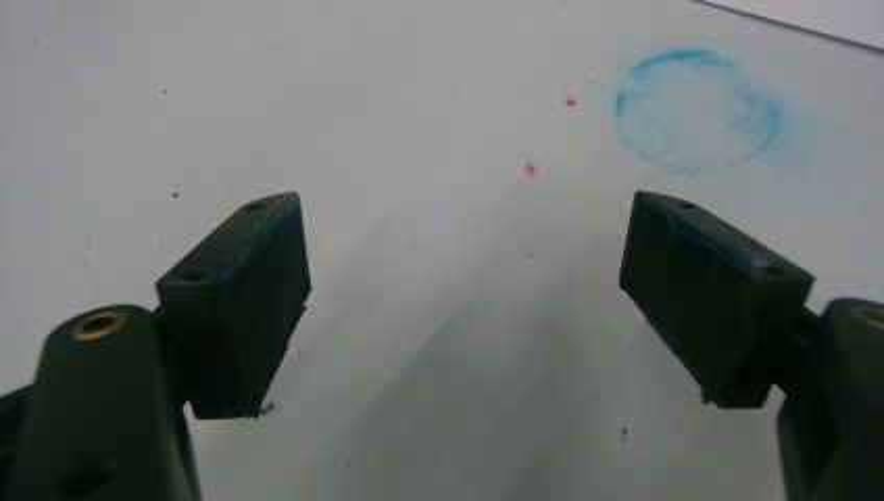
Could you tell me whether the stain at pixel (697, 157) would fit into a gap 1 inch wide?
no
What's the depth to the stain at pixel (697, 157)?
About 132 millimetres from the camera.
